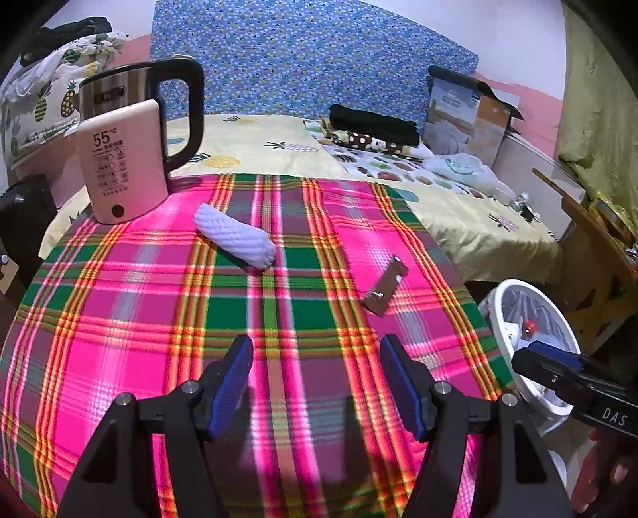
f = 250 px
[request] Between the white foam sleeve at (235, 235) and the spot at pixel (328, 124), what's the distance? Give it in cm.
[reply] 101.6cm
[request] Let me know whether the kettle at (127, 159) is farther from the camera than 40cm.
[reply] no
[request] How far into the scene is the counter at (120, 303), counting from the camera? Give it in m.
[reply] 0.177m
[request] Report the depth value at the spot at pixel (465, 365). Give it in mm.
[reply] 194mm
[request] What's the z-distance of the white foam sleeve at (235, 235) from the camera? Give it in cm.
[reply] 22.8cm
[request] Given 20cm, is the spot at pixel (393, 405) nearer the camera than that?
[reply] yes
